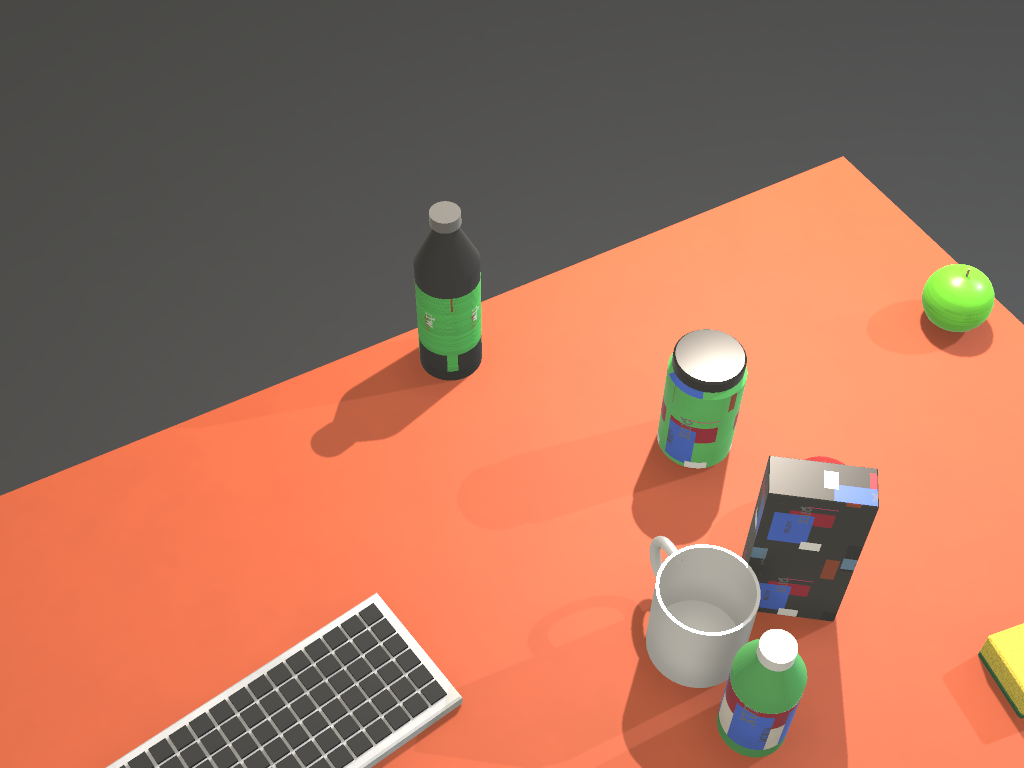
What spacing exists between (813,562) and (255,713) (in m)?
0.49

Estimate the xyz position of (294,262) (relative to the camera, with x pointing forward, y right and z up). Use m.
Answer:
(2.414, -0.397, 0.222)

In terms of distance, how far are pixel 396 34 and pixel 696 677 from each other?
202.6 cm

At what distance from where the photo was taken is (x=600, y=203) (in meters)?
2.52

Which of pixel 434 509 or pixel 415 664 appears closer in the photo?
pixel 415 664

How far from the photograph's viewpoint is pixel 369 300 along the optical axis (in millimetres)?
2356

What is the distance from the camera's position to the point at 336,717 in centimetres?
111.3

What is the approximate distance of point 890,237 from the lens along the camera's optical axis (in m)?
1.51

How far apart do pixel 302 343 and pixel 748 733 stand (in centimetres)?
137.8

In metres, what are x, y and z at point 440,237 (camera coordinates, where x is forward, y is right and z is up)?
(1.236, -0.067, 0.137)

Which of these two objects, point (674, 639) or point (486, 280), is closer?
point (674, 639)

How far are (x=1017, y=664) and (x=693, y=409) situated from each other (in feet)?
1.16

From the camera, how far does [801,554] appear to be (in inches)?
43.99

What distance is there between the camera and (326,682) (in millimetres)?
1137

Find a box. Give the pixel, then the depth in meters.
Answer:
(809, 534), 1.093 meters

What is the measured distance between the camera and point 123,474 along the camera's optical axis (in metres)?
1.29

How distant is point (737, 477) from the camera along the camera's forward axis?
129.4cm

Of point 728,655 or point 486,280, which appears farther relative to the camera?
point 486,280
